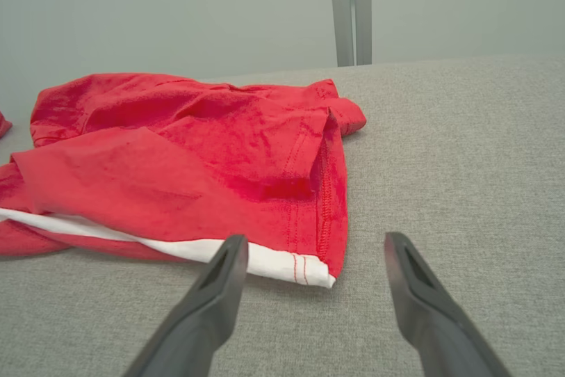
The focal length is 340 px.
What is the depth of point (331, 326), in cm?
18.1
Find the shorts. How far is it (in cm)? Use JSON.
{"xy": [178, 161], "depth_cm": 23.2}
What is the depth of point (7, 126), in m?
0.44
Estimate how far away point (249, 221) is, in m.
0.22
